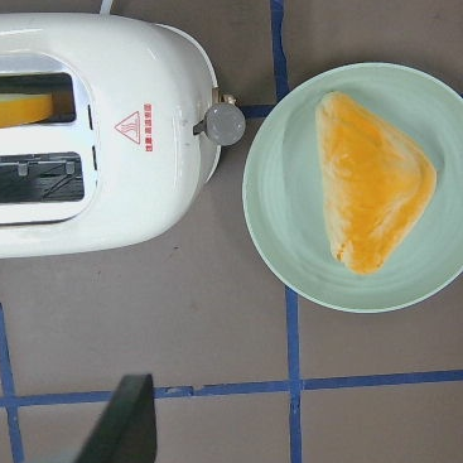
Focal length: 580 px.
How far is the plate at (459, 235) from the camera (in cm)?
46.6
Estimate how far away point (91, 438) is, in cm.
11.4
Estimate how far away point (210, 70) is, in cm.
44.8
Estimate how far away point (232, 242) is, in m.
0.49
